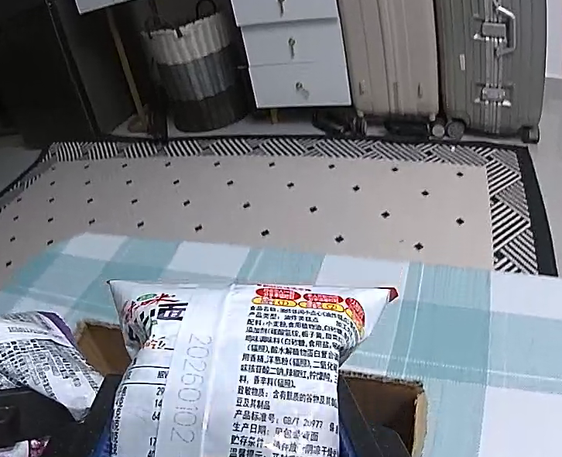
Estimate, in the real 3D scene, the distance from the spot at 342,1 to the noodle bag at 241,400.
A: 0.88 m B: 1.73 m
B: 1.73 m

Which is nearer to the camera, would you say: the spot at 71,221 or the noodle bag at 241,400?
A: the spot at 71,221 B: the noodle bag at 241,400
B: the noodle bag at 241,400

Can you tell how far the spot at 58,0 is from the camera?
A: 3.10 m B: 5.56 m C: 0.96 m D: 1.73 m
D: 1.73 m

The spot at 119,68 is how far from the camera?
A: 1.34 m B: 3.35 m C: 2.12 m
C: 2.12 m

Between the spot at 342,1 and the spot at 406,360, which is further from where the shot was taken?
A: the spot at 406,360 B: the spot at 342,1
B: the spot at 342,1

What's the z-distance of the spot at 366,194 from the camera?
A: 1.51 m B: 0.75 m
A: 1.51 m

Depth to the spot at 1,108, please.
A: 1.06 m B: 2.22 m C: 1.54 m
B: 2.22 m

